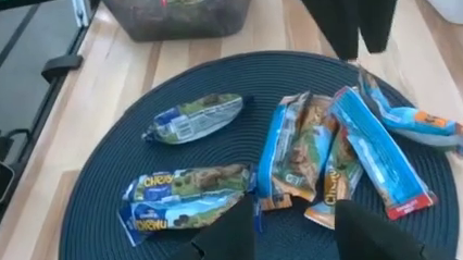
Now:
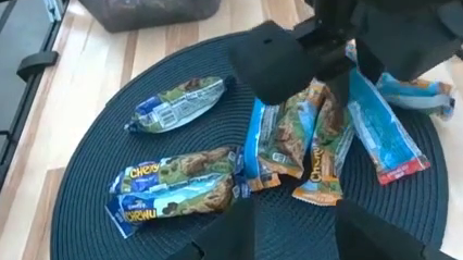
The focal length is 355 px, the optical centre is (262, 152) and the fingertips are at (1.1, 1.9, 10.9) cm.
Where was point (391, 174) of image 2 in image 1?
[401, 209]
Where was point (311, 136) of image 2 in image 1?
[325, 160]
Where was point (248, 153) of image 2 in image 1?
[262, 172]
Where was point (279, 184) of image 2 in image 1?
[291, 206]
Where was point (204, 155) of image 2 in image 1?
[218, 170]
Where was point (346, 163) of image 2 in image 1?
[356, 194]
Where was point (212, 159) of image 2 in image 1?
[226, 175]
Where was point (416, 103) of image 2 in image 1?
[432, 140]
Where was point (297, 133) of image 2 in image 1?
[311, 156]
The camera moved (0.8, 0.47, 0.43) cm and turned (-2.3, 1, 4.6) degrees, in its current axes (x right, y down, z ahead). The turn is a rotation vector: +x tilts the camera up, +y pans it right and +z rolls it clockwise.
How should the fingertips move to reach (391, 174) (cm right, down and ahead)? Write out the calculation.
In image 1: (401, 209)
Lens distortion: small
Without the rotation = (401, 209) rotated by (2.3, -1, -4.6) degrees = (397, 183)
Disparity in y = 183 - 174 = 9 px, too small to triangulate
Depth by eye ~ 29.1 cm
Right of the camera = (x - centre x) * depth / focal length = (391 - 262) * 29.1 / 355 = 10.6 cm
Down from the camera = (y - centre y) * depth / focal length = (174 - 152) * 29.1 / 355 = 1.8 cm
From the fingertips = (right, down, depth) - fingertips = (10.6, 1.8, 29.1) - (1.1, 1.9, 10.9) = (9.5, -0.1, 18.2) cm
Between the fingers? no
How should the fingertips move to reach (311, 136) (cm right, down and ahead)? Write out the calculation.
In image 1: (325, 160)
Lens distortion: small
Without the rotation = (325, 160) rotated by (2.3, -1, -4.6) degrees = (319, 141)
Disparity in x = 319 - 311 = 8 px, too small to triangulate
Depth by eye ~ 32.6 cm
Right of the camera = (x - centre x) * depth / focal length = (311 - 262) * 32.6 / 355 = 4.5 cm
Down from the camera = (y - centre y) * depth / focal length = (136 - 152) * 32.6 / 355 = -1.5 cm
From the fingertips = (right, down, depth) - fingertips = (4.5, -1.5, 32.6) - (1.1, 1.9, 10.9) = (3.4, -3.4, 21.7) cm
Between the fingers? no
